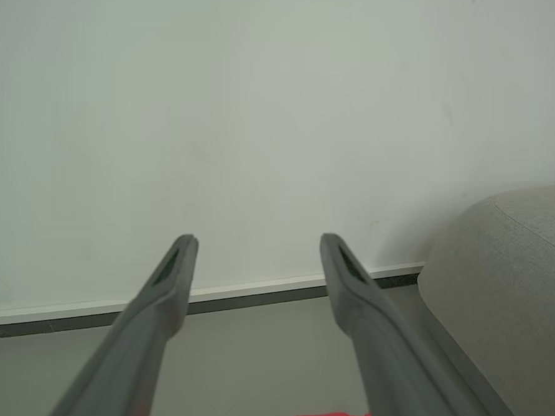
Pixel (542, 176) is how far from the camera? Around 718 millimetres
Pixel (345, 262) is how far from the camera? Around 94 millimetres
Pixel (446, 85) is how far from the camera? Around 527 millimetres
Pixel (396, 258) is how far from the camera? Around 740 millimetres
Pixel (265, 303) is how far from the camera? Around 688 millimetres
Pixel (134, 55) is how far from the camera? Around 374 millimetres
